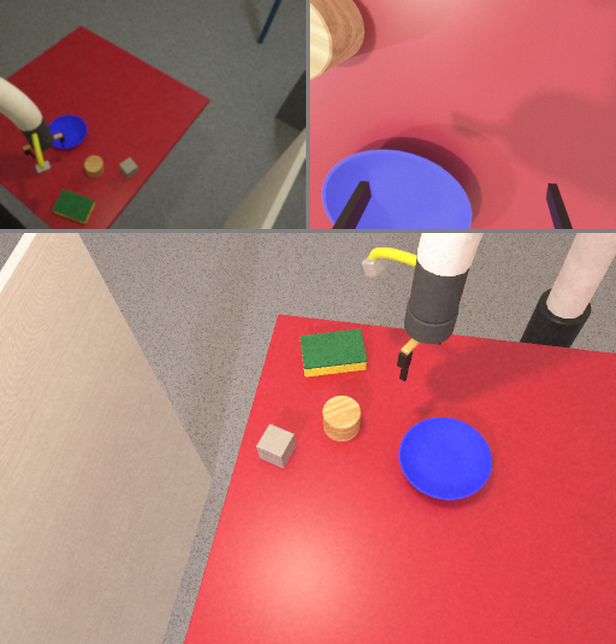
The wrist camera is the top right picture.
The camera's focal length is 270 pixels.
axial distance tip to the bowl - 110 mm.
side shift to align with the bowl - 74 mm left.
